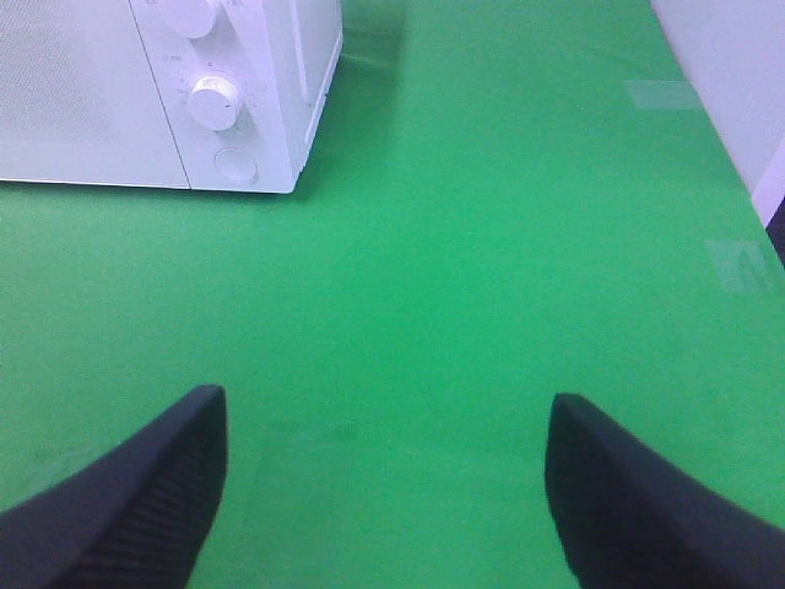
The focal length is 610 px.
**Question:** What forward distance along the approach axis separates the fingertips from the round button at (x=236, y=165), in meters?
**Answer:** 0.407 m.

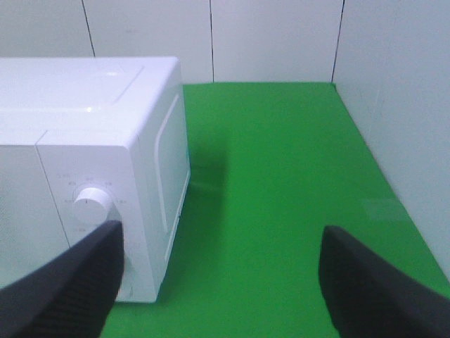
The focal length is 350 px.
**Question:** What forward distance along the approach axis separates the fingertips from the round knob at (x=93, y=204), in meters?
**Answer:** 0.217 m.

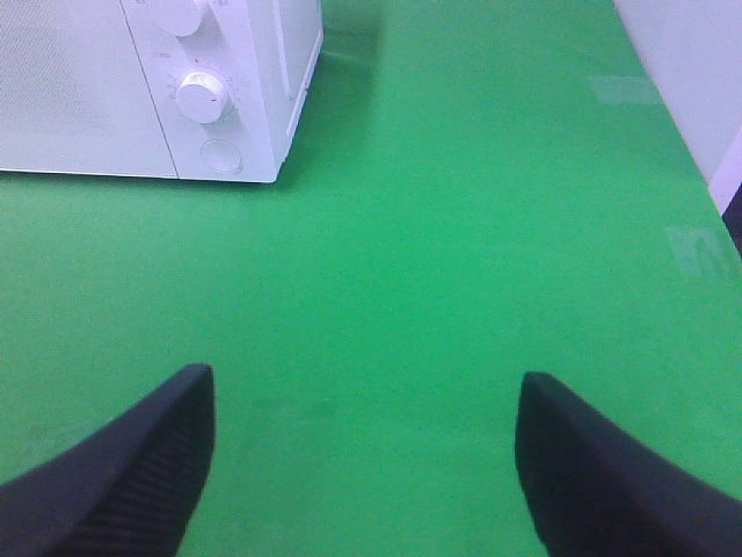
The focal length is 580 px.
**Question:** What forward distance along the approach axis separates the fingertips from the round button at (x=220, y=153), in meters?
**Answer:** 0.405 m.

